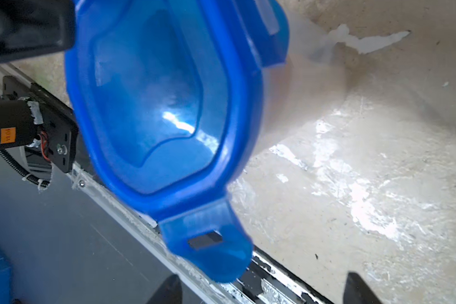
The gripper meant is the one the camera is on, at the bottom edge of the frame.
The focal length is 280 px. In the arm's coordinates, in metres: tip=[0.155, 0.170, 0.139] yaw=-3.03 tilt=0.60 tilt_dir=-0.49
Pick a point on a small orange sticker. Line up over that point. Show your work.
Small orange sticker: at (8, 135)
Going straight down, the gripper lands at: (351, 180)
Error right in the image ≈ -0.440 m
Error up in the image ≈ 0.002 m
Image right, in the arm's axes = (cos(yaw), sin(yaw)) = (cos(-3.03), sin(-3.03)) = (-0.994, -0.111)
Image up, in the arm's axes = (-sin(yaw), cos(yaw)) = (0.111, -0.994)
Move = error right × image right + error up × image up = -0.440 × (-0.994, -0.111) + 0.002 × (0.111, -0.994) = (0.438, 0.047) m
Goal = tip + move = (0.155, 0.170) + (0.438, 0.047) = (0.593, 0.217) m
Distance to move = √(0.438² + 0.047²) = 0.441 m
Lined up already (within 0.02 m)? 0.441 ≥ 0.02, so no
